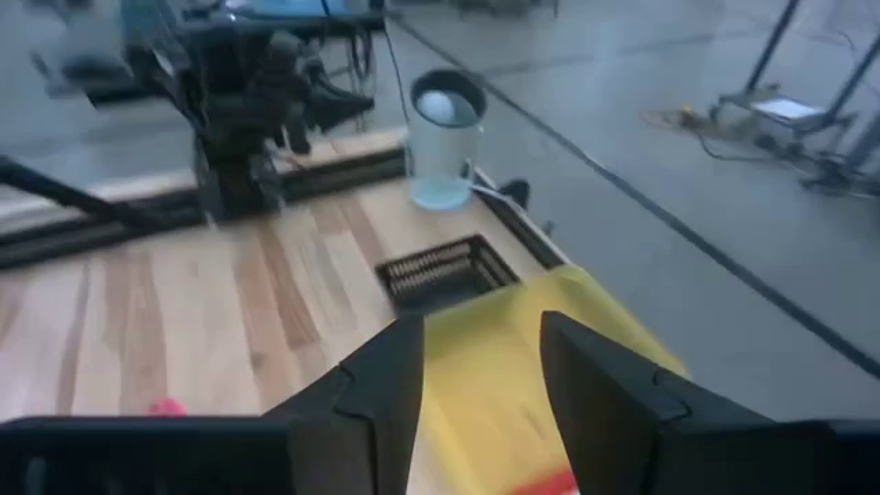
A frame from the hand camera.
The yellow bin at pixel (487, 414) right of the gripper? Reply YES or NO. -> YES
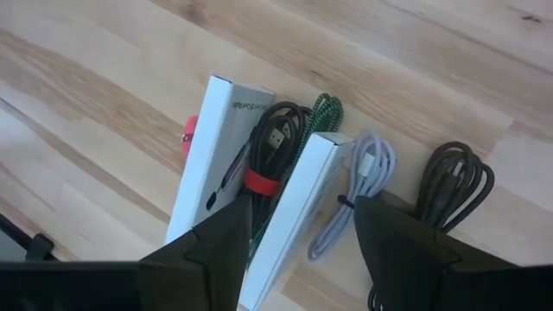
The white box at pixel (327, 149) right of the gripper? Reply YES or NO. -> YES
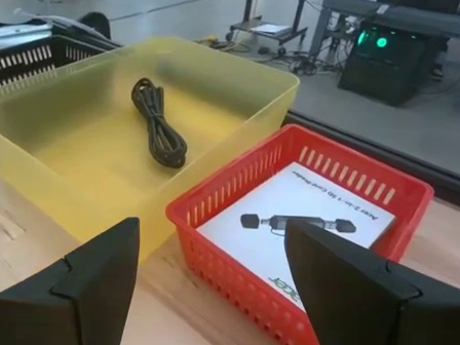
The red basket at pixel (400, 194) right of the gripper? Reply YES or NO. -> YES
